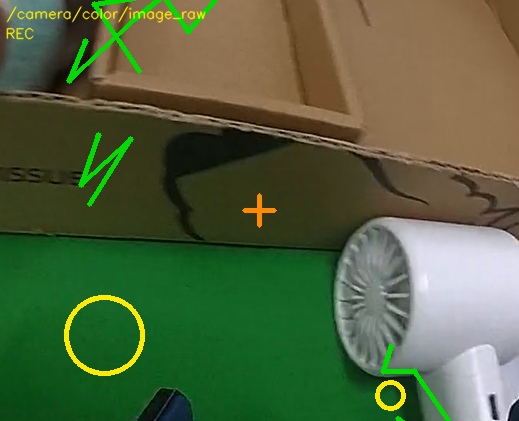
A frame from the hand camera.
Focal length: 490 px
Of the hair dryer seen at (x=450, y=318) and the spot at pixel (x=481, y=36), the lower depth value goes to the hair dryer seen at (x=450, y=318).
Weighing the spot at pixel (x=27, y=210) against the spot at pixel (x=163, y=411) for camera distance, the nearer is the spot at pixel (x=163, y=411).
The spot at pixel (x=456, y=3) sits 38.3cm from the camera.
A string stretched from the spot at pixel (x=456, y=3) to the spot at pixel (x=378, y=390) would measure 35.6cm.
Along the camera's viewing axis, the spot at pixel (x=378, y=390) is 16.8cm out.
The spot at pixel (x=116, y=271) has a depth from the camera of 15.9cm.
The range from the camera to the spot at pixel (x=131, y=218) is 15.2cm.
